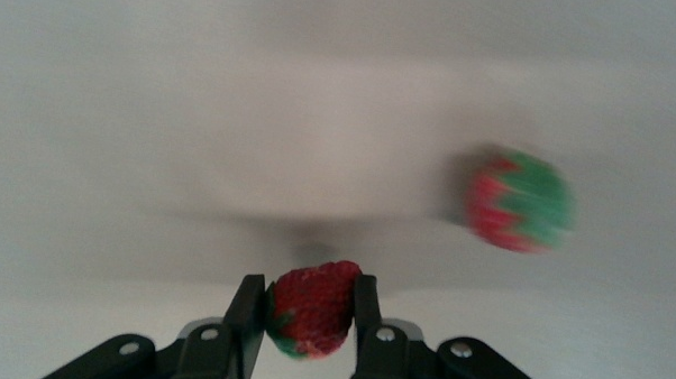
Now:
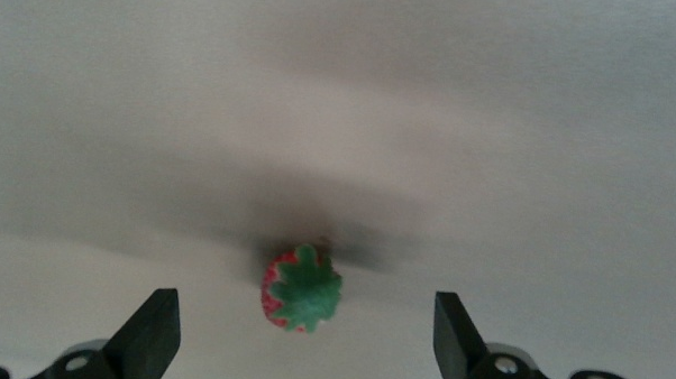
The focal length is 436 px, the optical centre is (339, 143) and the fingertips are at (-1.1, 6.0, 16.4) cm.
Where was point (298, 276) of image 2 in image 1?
[526, 181]
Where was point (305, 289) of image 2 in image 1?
[539, 193]
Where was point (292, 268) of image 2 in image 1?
[515, 173]
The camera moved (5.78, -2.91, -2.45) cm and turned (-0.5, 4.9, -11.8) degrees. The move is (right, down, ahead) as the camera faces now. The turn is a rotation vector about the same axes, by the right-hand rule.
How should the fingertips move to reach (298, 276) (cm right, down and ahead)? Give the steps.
Match in image 1: (526, 181)
Lens distortion: small
Corrected for the turn = (526, 181) rotated by (0.5, -4.9, 11.8) degrees = (473, 209)
Disparity in x = 473 - 298 = 175 px
Pixels from centre = 473 - 339 = 134 px
Depth = (focal length * move right - pixels from centre * move ahead) / disparity = (436 * 5.78 - 134 * (-2.45)) / 175 = (2520.08 - (-328.3)) / 175 = 2848.38 / 175 = 16.3 cm
Right of the camera = (x - centre x) * depth / focal length = (298 - 339) * 16.3 / 436 = -1.5 cm
Down from the camera = (y - centre y) * depth / focal length = (276 - 143) * 16.3 / 436 = 5.0 cm
From the fingertips = (right, down, depth) - fingertips = (-1.5, 5.0, 16.3) - (-1.1, 6.0, 16.4) = (-0.4, -1.0, -0.1) cm
Would closing now pinch that exact spot? yes
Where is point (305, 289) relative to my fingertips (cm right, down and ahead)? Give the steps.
Match in image 1: (539, 193)
Lens distortion: small
Corrected for the turn = (539, 193) rotated by (0.5, -4.9, 11.8) degrees = (482, 222)
Disparity in x = 482 - 305 = 177 px
Pixels from centre = 482 - 339 = 143 px
Depth = (focal length * move right - pixels from centre * move ahead) / disparity = (436 * 5.78 - 143 * (-2.45)) / 177 = (2520.08 - (-350.35)) / 177 = 2870.43 / 177 = 16.2 cm
Right of the camera = (x - centre x) * depth / focal length = (305 - 339) * 16.2 / 436 = -1.3 cm
Down from the camera = (y - centre y) * depth / focal length = (289 - 143) * 16.2 / 436 = 5.4 cm
From the fingertips = (right, down, depth) - fingertips = (-1.3, 5.4, 16.2) - (-1.1, 6.0, 16.4) = (-0.2, -0.6, -0.2) cm
Would closing now pinch that exact spot? yes
